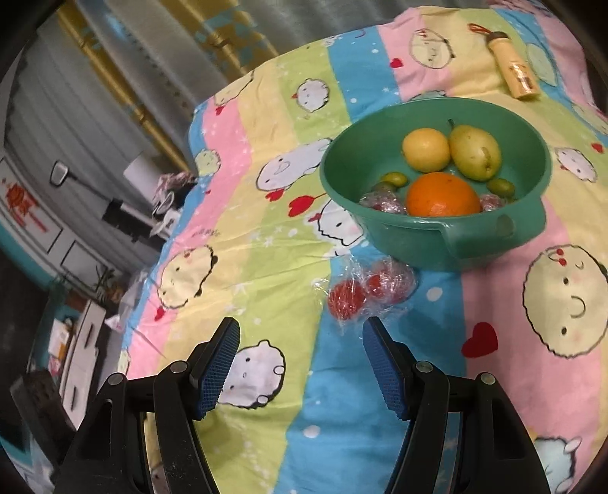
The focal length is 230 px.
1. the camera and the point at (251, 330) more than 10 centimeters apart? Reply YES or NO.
YES.
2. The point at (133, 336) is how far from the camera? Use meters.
~0.342 meters.
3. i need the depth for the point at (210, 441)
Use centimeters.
~16.3 centimeters.
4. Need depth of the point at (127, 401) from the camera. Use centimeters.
~5.3 centimeters.
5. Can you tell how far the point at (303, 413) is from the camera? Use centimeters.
~15.1 centimeters.
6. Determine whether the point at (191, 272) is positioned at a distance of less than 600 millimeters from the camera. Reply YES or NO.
YES.
